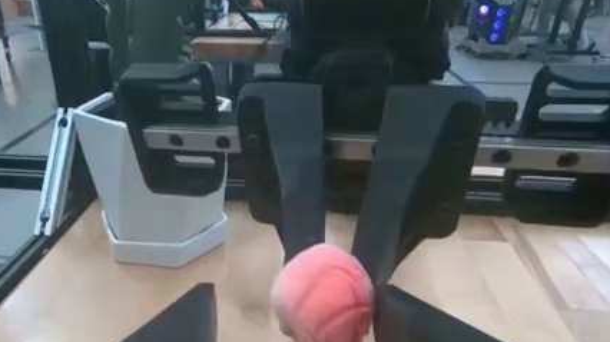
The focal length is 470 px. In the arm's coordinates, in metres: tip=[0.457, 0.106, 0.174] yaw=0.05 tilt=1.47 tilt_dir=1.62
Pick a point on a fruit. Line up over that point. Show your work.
Fruit: pixel (324, 311)
Going straight down, the gripper lands at: (290, 316)
Offset right in the image ≈ 0.007 m
Offset up in the image ≈ -0.003 m
Image right, in the arm's axes = (cos(yaw), sin(yaw)) = (cos(0.05), sin(0.05)) = (0.999, 0.050)
Image up, in the arm's axes = (-sin(yaw), cos(yaw)) = (-0.050, 0.999)
Move = offset right × image right + offset up × image up = 0.007 × (0.999, 0.050) + (-0.003) × (-0.050, 0.999) = (0.007, -0.003) m
Goal = tip + move = (0.457, 0.106) + (0.007, -0.003) = (0.464, 0.103) m
Length of the move = √(0.007² + (-0.003)²) = 0.008 m
Lined up before the move (within 0.02 m)? 0.008 < 0.02, so yes
